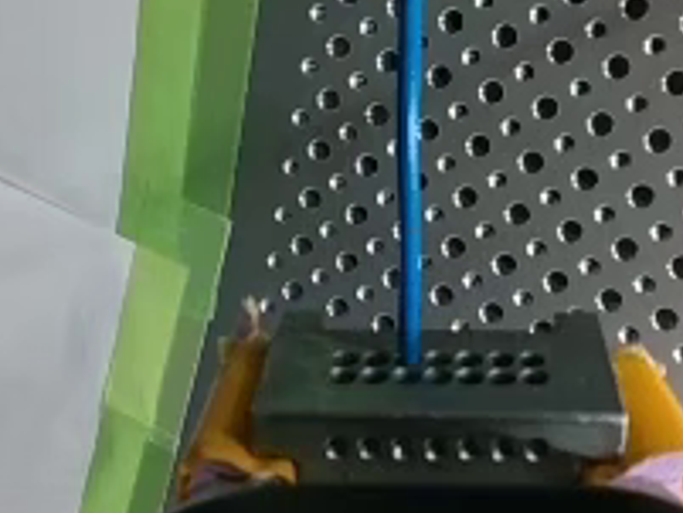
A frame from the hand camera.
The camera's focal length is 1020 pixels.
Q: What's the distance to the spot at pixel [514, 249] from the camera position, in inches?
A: Around 14.4 inches.
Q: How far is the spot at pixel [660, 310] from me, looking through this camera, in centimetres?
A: The camera is 35.4 centimetres from the spot at pixel [660, 310].
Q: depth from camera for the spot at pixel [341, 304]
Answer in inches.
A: Its depth is about 16.0 inches.
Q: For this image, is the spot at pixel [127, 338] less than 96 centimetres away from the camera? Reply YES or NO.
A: YES
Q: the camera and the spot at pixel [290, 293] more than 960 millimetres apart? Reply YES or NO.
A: NO
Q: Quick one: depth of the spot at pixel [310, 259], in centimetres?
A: The depth is 40.3 centimetres.
